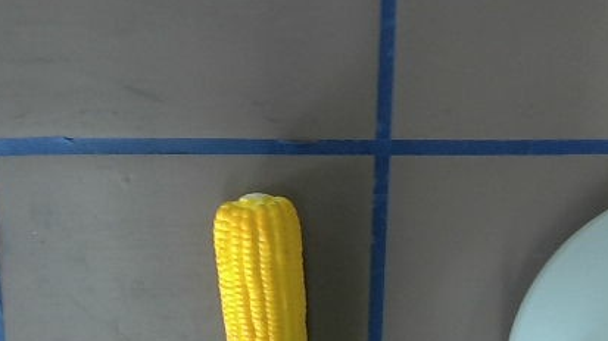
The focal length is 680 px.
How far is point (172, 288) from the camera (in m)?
0.437
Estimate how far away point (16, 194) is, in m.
0.409
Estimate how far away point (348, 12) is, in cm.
41.2
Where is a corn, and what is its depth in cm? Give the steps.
Pixel: (256, 228)
Opposite edges: (227, 338), (305, 332)
Size in pixels = sqrt((305 - 227)**2 + (338 - 332)**2) = 78 px
True size ~ 4.8 cm
Depth = focal length * true size / size in pixels = 680 * 4.8 / 78 = 41.8 cm
